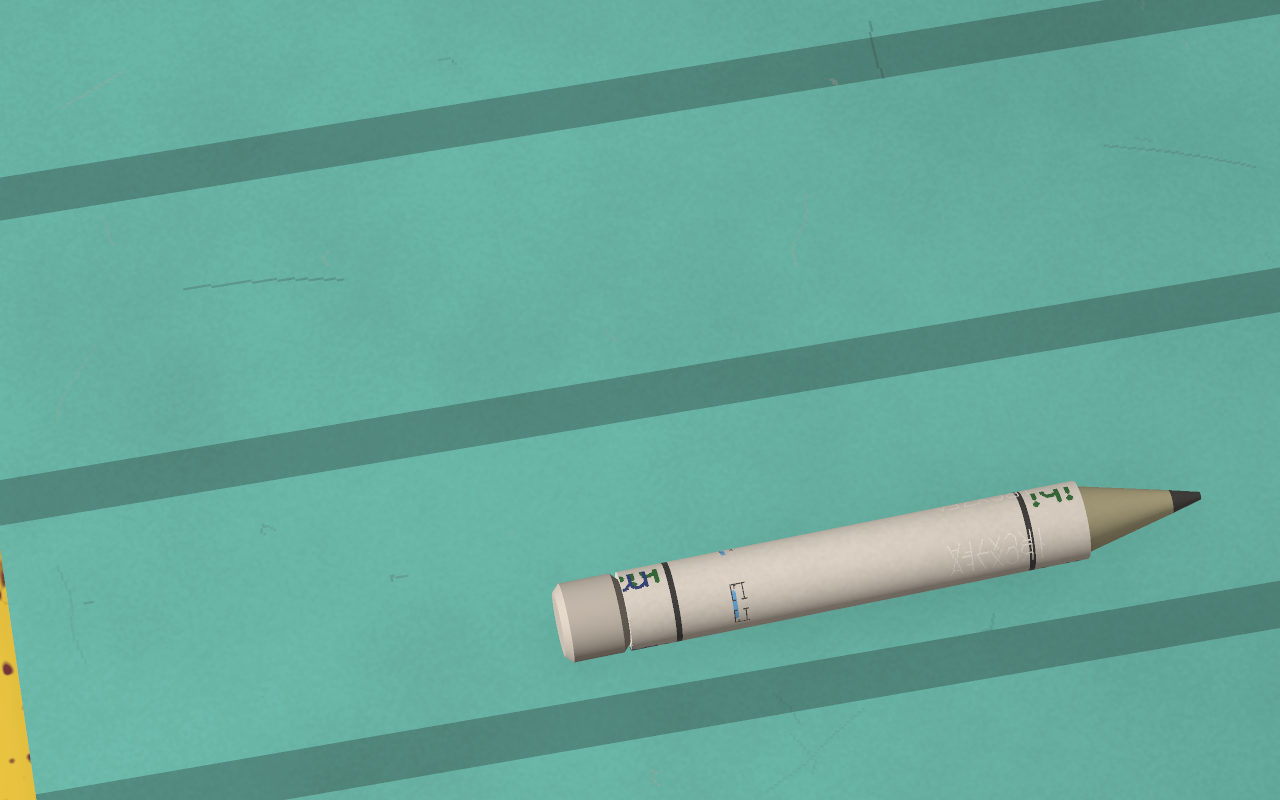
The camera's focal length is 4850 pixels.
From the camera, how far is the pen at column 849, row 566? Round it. I'd estimate 66 cm.
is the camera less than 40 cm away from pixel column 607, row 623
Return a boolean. False
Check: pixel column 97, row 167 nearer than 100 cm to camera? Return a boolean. True
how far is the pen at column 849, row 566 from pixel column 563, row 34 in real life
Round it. Just about 10 cm.
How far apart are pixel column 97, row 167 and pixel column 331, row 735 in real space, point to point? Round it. They're about 9 cm apart.
